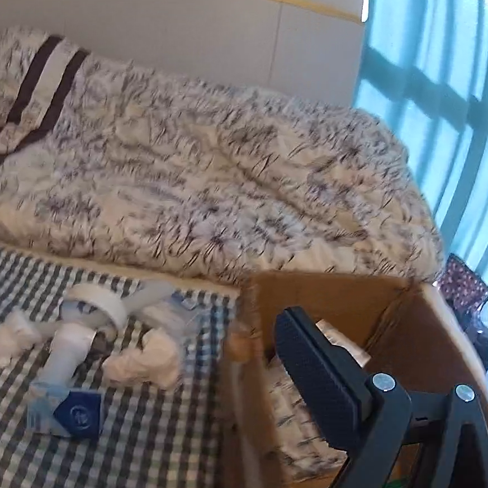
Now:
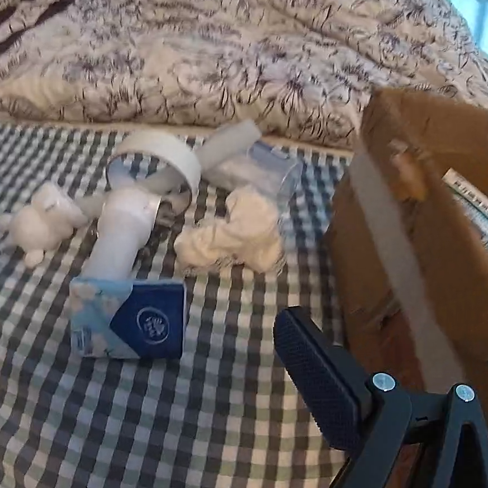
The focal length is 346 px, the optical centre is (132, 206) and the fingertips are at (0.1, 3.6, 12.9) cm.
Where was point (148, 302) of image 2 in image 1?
[79, 403]
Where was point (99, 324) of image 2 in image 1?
[46, 412]
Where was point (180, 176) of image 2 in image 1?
[111, 319]
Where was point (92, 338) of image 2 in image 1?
[41, 421]
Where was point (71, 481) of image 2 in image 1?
out of view
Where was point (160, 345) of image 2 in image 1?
[84, 430]
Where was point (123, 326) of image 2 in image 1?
[61, 415]
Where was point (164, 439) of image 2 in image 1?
out of view
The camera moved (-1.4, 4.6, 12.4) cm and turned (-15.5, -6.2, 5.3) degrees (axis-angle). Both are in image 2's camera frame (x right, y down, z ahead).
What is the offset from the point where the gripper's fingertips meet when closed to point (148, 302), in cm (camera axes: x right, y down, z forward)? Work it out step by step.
Same point in image 1: (79, 403)
Lens distortion: too large to triangulate
Depth ≈ 20.3 cm
Right of the camera ≈ 1.0 cm
Down from the camera ≈ 5.8 cm
From the fingertips = (right, down, depth) - fingertips = (1.0, 5.8, 20.3) - (0.1, 3.6, 12.9) = (0.9, 2.2, 7.4) cm
Between the fingers? no
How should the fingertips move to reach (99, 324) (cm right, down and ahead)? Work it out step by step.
Same point in image 1: (46, 412)
Lens distortion: too large to triangulate
Depth ≈ 20.4 cm
Right of the camera ≈ -2.0 cm
Down from the camera ≈ 7.3 cm
From the fingertips = (right, down, depth) - fingertips = (-2.0, 7.3, 20.4) - (0.1, 3.6, 12.9) = (-2.1, 3.7, 7.5) cm
Between the fingers? no
